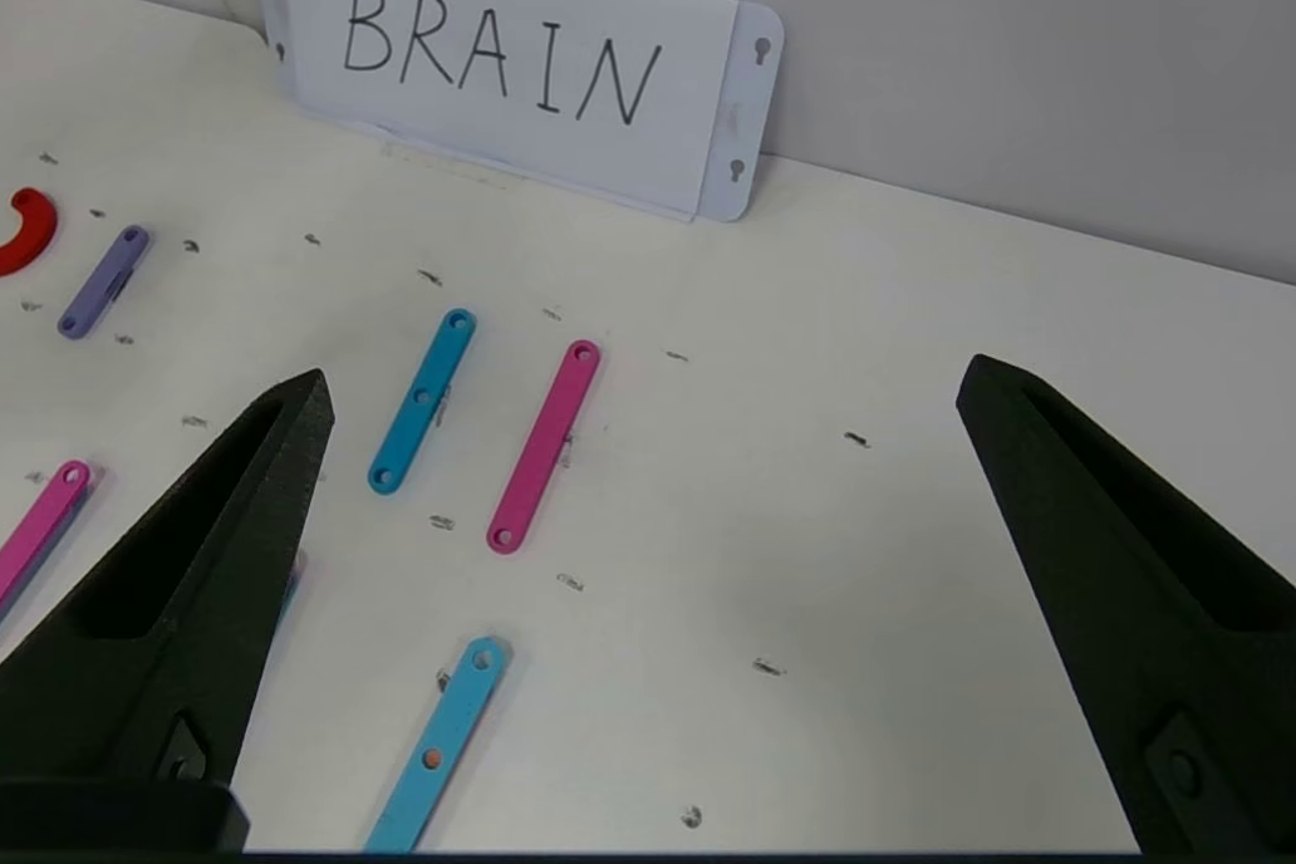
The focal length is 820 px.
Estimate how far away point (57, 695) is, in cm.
7.7
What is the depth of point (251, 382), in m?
0.49
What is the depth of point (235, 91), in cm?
59.5
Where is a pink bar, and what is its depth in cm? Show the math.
Location: (540, 453)
Edge pixels: (497, 552), (589, 341)
Apparent size = sqrt((589 - 497)^2 + (552 - 341)^2) = 230 px
Real size ≈ 12.9 cm
Distance = focal length * real size / apparent size = 820 * 12.9 / 230 = 46.0 cm
